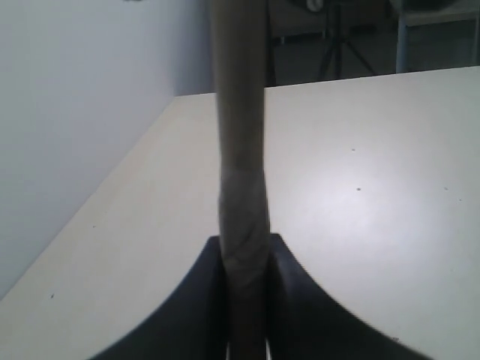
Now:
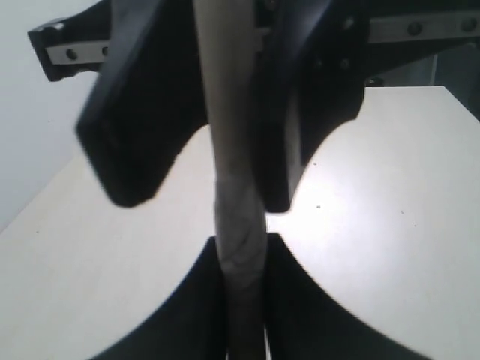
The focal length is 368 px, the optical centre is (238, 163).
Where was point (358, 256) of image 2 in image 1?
[400, 231]
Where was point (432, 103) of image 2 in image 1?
[472, 82]
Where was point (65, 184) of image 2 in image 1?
[115, 182]
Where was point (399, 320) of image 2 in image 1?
[445, 289]
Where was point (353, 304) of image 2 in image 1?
[397, 276]
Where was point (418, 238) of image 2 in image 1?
[463, 211]
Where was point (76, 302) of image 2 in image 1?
[132, 283]
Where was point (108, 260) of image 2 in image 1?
[159, 246]
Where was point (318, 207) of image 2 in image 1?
[358, 189]
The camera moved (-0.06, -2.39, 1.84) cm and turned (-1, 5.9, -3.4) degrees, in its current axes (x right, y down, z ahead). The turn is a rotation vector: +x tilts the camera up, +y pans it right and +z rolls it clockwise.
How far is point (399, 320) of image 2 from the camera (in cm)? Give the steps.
Match in image 1: (445, 289)
Lens distortion: small
Without the rotation = (445, 289) rotated by (1, -5.9, 3.4) degrees = (390, 286)
Disparity in y = 286 - 320 = -34 px
Pixels from centre = 286 - 163 = 123 px
Depth = (focal length * move down - pixels from centre * move ahead) / disparity = (368 * (-2.39) - 123 * 1.84) / (-34) = (-879.52 - 226.32) / (-34) = -1105.84 / (-34) = 32.5 cm
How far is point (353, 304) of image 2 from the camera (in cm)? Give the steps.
Match in image 1: (397, 276)
Lens distortion: small
Without the rotation = (397, 276) rotated by (1, -5.9, 3.4) degrees = (347, 273)
Disparity in y = 273 - 304 = -31 px
Pixels from centre = 273 - 163 = 110 px
Depth = (focal length * move down - pixels from centre * move ahead) / disparity = (368 * (-2.39) - 110 * 1.84) / (-31) = (-879.52 - 202.4) / (-31) = -1081.92 / (-31) = 34.9 cm
